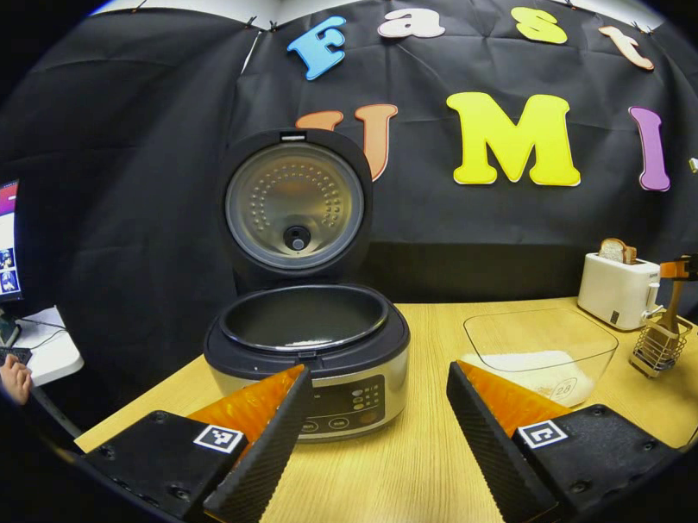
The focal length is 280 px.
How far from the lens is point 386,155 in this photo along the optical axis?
0.64m

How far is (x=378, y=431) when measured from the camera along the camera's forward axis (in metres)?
0.26

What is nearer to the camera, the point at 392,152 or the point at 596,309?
the point at 596,309

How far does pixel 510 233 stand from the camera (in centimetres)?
55.8

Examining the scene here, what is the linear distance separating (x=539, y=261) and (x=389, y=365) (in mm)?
561

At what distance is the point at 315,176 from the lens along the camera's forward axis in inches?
13.58

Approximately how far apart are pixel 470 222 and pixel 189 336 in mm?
892

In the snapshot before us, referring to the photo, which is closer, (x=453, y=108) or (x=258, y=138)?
(x=258, y=138)

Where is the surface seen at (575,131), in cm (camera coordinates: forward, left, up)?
(41.9, -53.8, 36.6)

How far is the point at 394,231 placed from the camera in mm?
652

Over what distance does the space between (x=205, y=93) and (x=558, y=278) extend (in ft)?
4.16

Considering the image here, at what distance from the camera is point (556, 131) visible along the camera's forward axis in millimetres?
442

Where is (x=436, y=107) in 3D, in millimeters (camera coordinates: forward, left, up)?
(567, -209, 448)

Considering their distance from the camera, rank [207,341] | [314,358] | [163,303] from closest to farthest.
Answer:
1. [314,358]
2. [207,341]
3. [163,303]

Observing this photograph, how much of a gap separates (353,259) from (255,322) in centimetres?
17.4

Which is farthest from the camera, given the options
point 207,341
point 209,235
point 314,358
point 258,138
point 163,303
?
point 209,235

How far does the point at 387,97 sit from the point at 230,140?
20.74 inches

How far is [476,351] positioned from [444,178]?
0.45 m

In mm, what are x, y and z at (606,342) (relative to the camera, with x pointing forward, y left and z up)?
(314, -466, -179)

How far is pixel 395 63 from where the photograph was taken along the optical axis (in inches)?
23.16

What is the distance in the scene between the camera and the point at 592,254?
44.9cm

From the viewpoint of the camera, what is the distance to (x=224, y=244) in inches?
13.69
